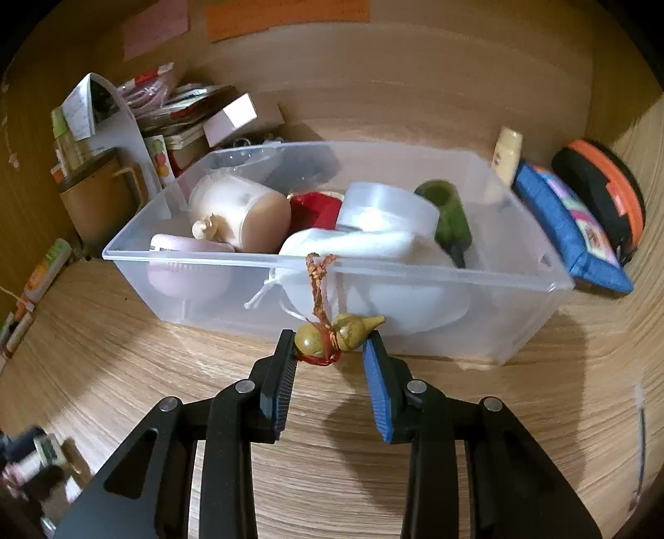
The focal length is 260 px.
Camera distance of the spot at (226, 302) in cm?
12.8 cm
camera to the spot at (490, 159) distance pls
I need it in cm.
26.5 cm
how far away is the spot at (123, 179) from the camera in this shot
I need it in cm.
21.2 cm
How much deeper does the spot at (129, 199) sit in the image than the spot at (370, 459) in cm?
12.8 cm
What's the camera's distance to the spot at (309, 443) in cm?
11.2 cm
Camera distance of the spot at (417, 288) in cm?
9.8 cm
